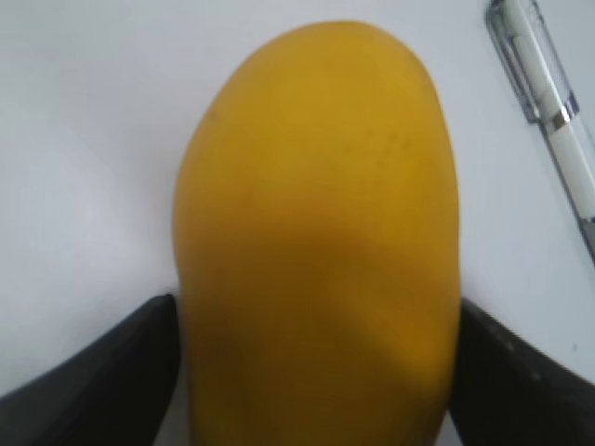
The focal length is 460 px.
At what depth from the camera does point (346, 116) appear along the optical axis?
3.49 inches

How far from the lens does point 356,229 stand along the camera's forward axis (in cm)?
8.6

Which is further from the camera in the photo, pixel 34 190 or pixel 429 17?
pixel 429 17

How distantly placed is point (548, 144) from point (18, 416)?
0.156 m

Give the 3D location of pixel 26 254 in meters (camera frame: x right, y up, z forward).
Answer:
(-0.071, -0.013, 0.121)

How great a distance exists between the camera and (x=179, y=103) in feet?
0.435

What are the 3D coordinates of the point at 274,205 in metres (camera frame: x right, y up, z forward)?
(-0.004, 0.000, 0.086)

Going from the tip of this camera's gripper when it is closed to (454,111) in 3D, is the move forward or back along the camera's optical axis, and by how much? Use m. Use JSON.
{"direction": "forward", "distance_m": 0.026}

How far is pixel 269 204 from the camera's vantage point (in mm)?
87

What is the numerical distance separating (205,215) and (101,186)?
4.9 centimetres

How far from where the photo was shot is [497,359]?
0.291 ft

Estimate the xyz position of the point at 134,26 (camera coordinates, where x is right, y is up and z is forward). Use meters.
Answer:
(-0.047, 0.052, 0.133)

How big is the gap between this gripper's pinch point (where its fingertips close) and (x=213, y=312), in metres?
0.035

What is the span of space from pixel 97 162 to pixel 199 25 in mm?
50

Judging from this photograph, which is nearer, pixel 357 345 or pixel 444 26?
pixel 357 345

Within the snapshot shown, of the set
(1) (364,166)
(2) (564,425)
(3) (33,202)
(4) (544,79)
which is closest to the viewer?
(2) (564,425)

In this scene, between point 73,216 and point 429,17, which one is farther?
point 429,17

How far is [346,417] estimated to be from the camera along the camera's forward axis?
0.087 metres

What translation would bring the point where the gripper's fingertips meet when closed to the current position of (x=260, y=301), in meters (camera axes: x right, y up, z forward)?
(-0.009, 0.013, -0.033)

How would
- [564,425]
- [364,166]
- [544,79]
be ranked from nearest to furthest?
[564,425] < [364,166] < [544,79]

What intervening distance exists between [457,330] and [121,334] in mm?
73

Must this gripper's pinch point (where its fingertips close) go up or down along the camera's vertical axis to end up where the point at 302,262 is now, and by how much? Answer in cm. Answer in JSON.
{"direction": "up", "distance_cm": 2.1}

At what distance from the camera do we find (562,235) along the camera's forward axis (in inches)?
5.82

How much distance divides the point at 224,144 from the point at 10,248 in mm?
70

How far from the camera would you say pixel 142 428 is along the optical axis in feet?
0.321

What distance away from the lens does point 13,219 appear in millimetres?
122
